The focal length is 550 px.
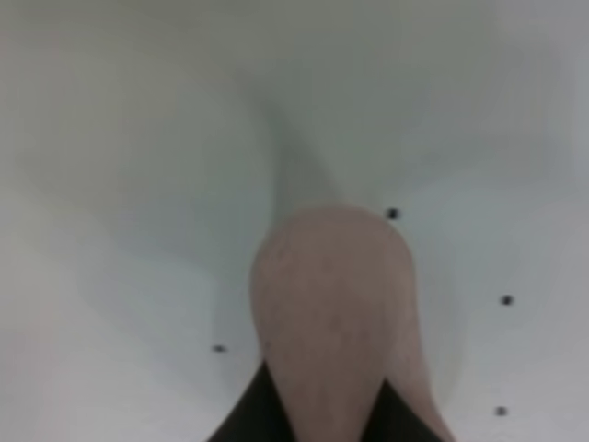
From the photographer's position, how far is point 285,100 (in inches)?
5.17

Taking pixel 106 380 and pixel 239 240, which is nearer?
pixel 106 380

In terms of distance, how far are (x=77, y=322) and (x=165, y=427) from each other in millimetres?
37

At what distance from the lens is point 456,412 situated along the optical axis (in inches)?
5.72

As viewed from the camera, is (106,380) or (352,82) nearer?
(106,380)

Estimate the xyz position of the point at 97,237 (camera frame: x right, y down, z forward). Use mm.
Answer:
(-50, 3, 141)

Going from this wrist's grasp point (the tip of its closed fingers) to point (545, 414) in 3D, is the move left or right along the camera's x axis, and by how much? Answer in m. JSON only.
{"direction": "right", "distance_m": 0.041}

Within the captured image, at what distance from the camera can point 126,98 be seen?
133 mm

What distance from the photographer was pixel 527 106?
12.8cm

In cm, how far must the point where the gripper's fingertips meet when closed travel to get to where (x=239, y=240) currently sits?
3.7

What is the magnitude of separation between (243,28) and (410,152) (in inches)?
1.91

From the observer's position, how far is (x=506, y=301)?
5.45 inches

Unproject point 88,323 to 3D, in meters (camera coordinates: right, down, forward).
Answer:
(-0.053, 0.026, 0.146)

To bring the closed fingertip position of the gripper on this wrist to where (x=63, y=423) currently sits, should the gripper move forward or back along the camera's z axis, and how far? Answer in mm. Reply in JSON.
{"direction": "back", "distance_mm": 27}

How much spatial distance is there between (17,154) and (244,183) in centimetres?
5.6

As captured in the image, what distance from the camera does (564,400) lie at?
0.095 metres

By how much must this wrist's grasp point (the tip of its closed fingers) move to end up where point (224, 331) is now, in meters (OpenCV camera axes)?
(-0.022, -0.003, 0.024)

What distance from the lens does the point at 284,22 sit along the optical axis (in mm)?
127

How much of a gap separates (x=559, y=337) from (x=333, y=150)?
73mm

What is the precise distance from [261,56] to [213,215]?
4.0 centimetres

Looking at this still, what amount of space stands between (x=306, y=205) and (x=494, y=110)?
4.9 cm

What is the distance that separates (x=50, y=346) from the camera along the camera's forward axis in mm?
148

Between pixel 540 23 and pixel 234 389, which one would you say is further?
pixel 234 389

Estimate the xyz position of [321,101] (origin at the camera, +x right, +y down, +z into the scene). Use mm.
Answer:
(7, -29, 131)

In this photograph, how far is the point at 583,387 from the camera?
0.295 feet
